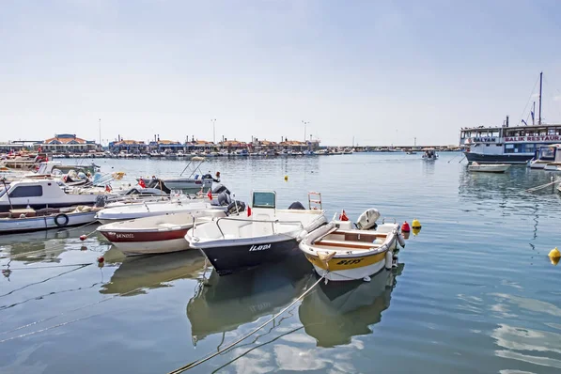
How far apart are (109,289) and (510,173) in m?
64.4

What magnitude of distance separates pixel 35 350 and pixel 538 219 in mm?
24634

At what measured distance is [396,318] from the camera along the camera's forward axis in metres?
9.86

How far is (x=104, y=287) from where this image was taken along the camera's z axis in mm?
12436

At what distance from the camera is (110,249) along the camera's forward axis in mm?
17197

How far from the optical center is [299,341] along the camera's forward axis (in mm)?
8804

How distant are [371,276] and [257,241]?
12.4ft

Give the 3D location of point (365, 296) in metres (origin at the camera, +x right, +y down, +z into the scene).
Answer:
(2.39, 3.09, 11.25)

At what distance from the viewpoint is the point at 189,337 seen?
9.03 metres

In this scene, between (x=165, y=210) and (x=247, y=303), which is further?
(x=165, y=210)

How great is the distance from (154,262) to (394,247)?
891 cm

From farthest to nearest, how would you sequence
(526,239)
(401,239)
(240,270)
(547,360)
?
(526,239) → (401,239) → (240,270) → (547,360)

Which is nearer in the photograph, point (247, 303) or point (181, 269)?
point (247, 303)

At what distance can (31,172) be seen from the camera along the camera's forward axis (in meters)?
38.6

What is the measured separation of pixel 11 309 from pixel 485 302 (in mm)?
12622

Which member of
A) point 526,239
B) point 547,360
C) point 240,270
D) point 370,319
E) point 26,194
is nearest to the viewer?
point 547,360

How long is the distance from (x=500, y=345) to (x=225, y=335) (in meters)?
5.97

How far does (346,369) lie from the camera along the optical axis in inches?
302

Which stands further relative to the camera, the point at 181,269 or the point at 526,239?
the point at 526,239

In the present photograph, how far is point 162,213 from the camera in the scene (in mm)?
18679

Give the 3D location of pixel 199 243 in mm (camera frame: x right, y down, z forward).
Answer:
(-2370, 1669, 11714)

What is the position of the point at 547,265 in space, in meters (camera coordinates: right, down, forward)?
(9.34, 2.75, 13.95)

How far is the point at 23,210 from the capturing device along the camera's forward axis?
20.8 meters
